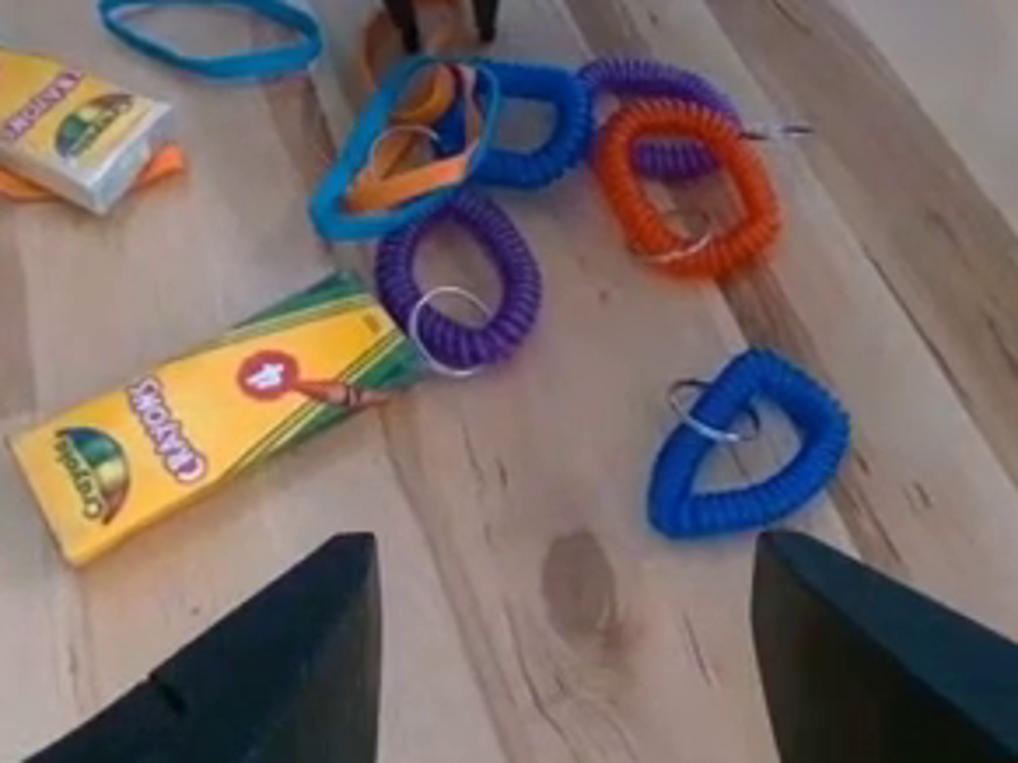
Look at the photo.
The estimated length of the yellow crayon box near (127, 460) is 96 millimetres.
